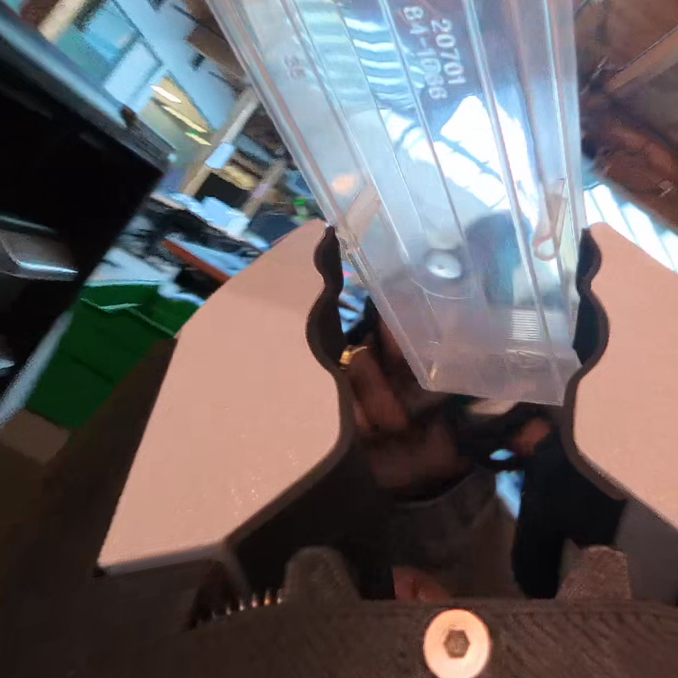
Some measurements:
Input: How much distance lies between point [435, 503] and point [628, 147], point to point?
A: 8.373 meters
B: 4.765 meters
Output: B
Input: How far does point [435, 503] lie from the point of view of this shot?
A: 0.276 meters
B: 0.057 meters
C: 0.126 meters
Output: A
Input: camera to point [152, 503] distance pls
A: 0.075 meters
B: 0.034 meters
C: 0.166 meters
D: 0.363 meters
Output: A
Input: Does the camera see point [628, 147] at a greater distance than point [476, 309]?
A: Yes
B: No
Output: A
